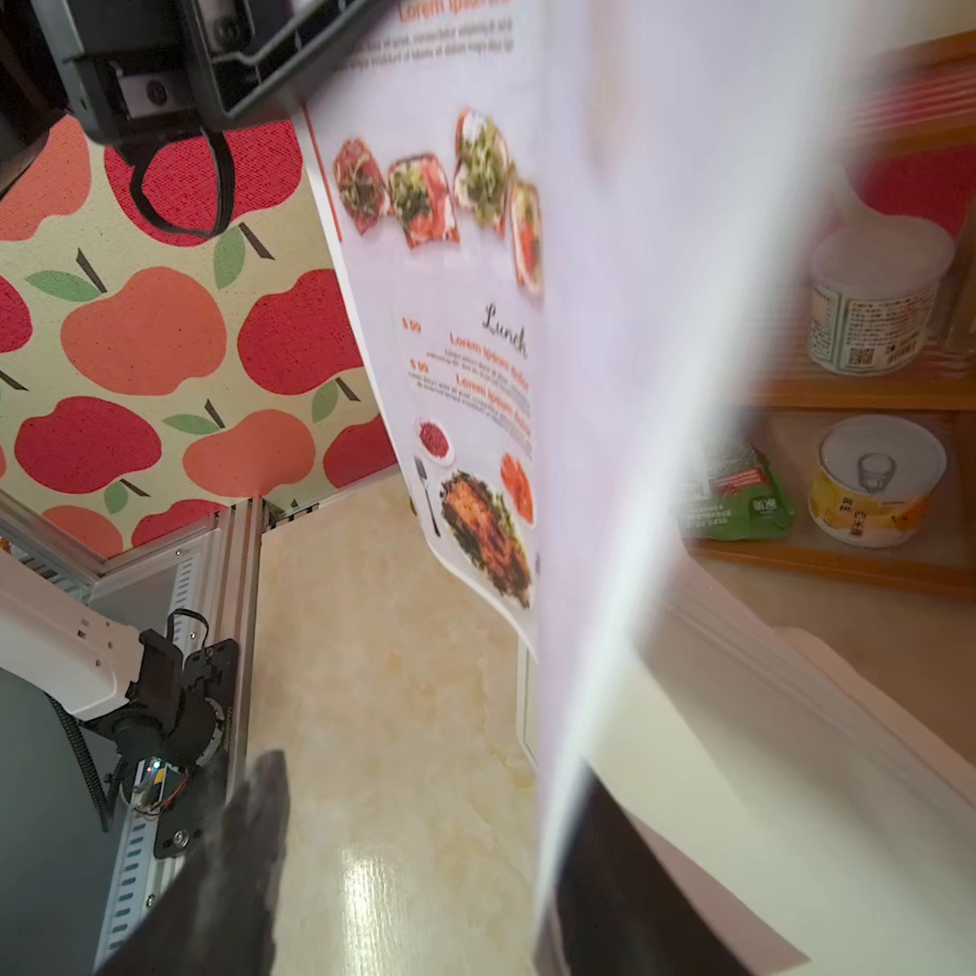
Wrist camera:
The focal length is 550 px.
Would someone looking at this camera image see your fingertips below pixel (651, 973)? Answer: no
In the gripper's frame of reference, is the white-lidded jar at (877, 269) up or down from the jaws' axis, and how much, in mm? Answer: up: 42 mm
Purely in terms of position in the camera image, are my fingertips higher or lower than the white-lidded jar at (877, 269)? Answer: lower
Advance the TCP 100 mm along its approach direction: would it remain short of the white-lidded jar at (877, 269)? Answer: yes
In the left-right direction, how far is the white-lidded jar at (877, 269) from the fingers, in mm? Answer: right: 280 mm
